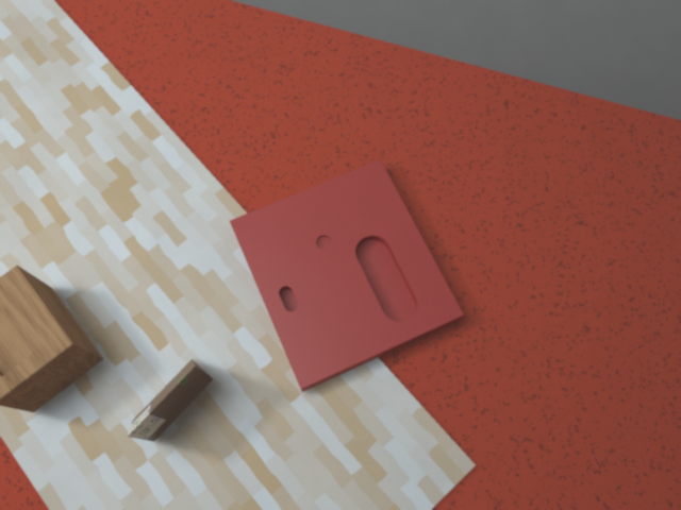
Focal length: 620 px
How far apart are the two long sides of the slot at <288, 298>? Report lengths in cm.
1.0 centimetres
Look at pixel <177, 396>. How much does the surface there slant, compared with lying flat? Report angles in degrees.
90°
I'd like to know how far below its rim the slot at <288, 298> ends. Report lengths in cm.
1.0 centimetres
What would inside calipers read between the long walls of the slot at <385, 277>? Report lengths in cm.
2.6 centimetres
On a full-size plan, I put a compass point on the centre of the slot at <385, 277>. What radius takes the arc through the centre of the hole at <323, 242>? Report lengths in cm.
5.3 centimetres
